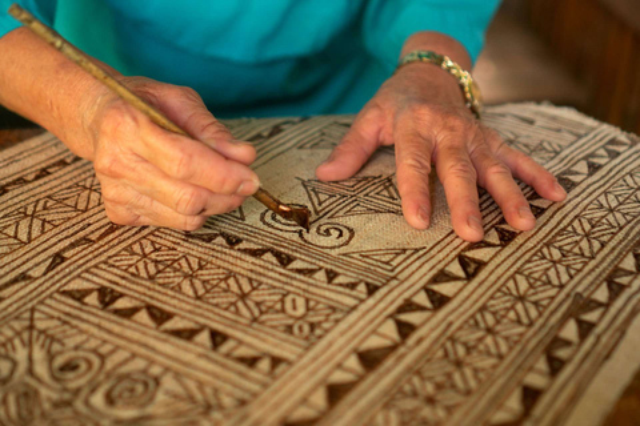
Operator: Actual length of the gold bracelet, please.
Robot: Approximately 2.4 in
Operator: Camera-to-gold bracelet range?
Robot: Approximately 27.4 in
